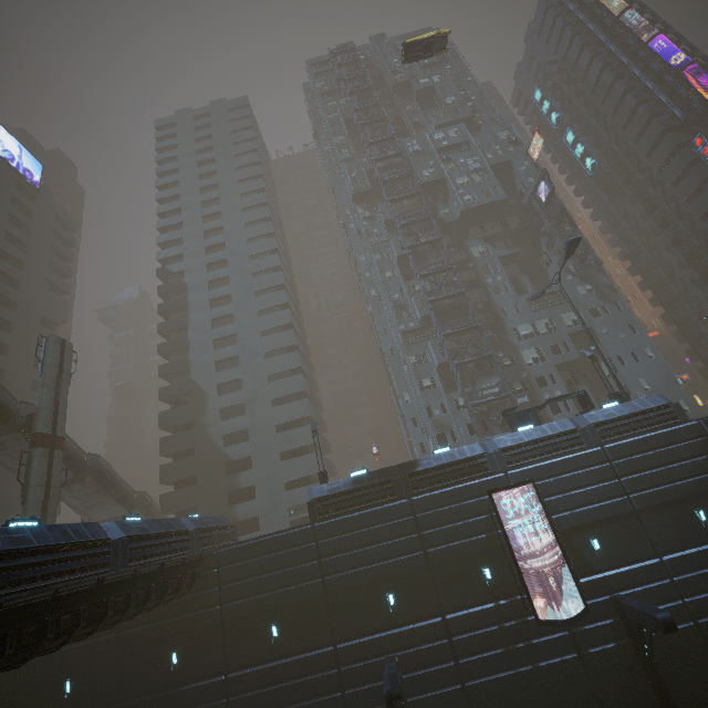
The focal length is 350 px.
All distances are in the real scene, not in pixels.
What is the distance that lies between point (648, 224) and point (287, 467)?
60274mm

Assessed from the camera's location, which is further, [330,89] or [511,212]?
[330,89]

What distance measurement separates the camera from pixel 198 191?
178 feet

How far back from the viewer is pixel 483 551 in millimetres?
19781

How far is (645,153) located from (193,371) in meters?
67.1

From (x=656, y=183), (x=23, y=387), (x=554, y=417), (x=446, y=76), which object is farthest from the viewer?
(x=446, y=76)

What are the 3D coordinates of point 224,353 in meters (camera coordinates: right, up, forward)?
(-15.66, 0.07, 42.66)

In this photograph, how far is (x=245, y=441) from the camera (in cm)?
3831

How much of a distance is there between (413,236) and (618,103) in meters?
38.4

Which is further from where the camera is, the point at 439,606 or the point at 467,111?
the point at 467,111

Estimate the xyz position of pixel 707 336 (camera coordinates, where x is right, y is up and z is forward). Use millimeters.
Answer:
(44867, 2177, 44938)

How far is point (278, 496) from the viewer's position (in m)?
35.6

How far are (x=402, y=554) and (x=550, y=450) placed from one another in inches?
435

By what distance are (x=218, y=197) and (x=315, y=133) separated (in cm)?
2406

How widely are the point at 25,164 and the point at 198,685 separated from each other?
215ft

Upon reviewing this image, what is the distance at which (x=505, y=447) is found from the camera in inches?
874

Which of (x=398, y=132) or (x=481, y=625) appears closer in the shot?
(x=481, y=625)

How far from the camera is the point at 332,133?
5641 cm

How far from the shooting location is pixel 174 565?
18.3 m

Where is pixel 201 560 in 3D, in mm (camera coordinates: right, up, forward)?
(-8950, -12139, 20828)

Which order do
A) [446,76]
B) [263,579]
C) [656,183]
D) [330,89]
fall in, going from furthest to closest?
[330,89] > [446,76] > [656,183] > [263,579]

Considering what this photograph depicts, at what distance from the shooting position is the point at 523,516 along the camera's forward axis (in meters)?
20.4

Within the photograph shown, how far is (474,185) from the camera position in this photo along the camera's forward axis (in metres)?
45.1
